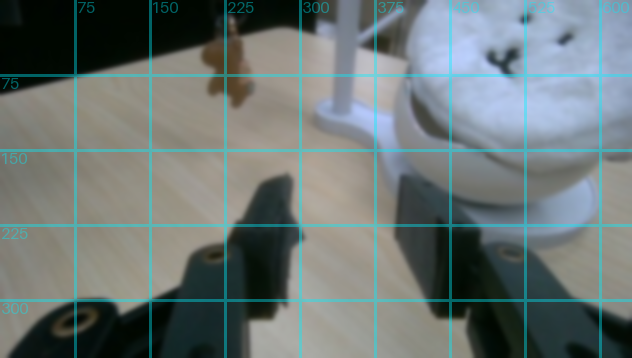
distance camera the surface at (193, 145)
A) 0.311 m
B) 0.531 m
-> A) 0.311 m
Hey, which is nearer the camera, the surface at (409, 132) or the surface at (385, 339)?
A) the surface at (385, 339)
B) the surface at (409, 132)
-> A) the surface at (385, 339)
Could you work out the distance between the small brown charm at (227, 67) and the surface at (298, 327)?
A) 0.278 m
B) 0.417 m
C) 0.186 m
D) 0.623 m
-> C) 0.186 m
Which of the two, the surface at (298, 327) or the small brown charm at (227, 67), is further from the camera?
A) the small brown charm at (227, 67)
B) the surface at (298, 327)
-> A) the small brown charm at (227, 67)
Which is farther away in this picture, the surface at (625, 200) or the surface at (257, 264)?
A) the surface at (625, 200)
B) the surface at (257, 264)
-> A) the surface at (625, 200)
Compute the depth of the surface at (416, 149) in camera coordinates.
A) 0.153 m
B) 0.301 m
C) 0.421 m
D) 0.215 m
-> D) 0.215 m
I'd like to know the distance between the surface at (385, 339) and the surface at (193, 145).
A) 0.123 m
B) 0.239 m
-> B) 0.239 m
